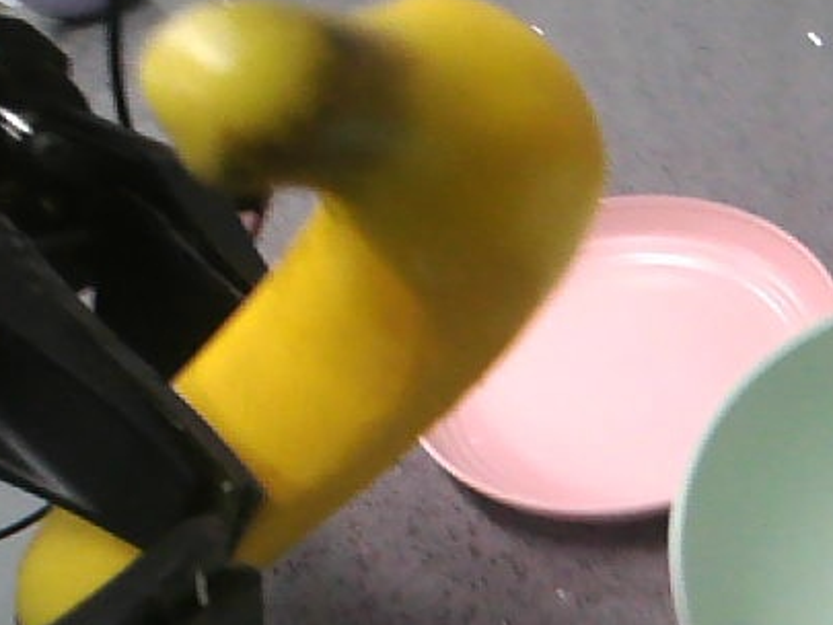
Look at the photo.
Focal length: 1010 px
how far till the fingertips are even with the plate located at column 681, row 288
[mm]

364

How far laterally do the gripper fingers have to travel to be aligned with the plate located at column 681, row 288 (mm)? Use signs: + is right.

68

